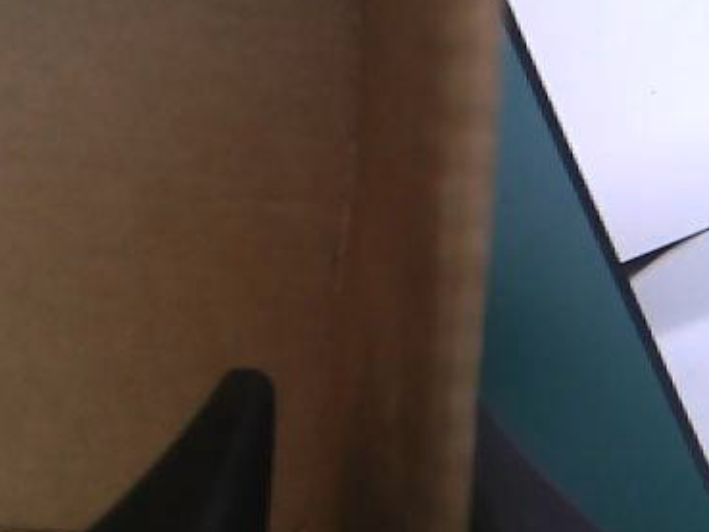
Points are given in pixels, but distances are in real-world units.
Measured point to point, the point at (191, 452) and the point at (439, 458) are 2.5 cm apart.
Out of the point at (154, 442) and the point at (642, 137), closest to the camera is the point at (154, 442).
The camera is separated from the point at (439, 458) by 10.0 cm.
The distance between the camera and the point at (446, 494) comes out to 9.5 cm.
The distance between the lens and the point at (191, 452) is 9.7 cm.
